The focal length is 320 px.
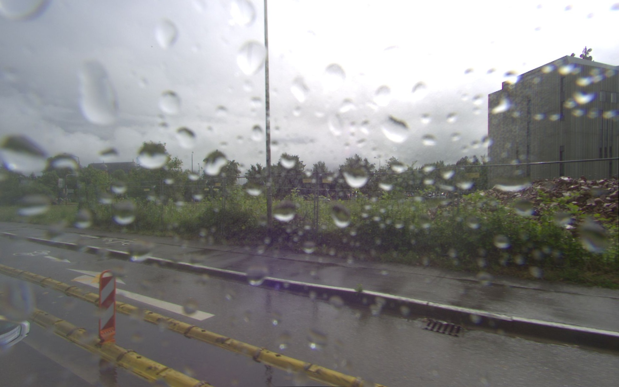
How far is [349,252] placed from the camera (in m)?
7.66

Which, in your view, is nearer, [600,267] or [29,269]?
[600,267]

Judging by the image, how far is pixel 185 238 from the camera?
10.6 meters

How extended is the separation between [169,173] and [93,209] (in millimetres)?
7773

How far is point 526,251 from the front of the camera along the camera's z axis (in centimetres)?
600

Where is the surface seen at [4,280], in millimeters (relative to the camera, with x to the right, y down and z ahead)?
(-6485, 1655, 6711)

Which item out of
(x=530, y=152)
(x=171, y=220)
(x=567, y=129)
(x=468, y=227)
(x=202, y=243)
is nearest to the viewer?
(x=468, y=227)

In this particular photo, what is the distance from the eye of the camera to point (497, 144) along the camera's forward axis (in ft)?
229

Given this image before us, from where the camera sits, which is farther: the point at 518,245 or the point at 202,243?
the point at 202,243

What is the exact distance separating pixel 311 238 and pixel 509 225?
181 inches

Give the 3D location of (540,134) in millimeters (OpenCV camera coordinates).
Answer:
(43934, -11826, 60423)

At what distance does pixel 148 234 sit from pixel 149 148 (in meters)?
13.8

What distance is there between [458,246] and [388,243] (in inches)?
60.8

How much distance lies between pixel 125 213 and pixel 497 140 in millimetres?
75723

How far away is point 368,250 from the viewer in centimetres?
751

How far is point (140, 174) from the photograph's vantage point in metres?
23.1

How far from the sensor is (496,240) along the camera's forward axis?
20.5ft

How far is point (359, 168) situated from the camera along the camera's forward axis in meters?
67.8

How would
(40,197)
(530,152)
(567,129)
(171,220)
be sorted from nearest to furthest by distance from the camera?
(171,220) < (40,197) < (567,129) < (530,152)

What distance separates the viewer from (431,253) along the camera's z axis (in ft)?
22.6

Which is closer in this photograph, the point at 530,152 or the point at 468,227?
the point at 468,227

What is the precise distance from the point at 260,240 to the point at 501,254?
243 inches

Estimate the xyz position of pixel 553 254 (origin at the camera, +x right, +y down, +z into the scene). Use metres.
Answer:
(4.38, 0.95, 5.69)
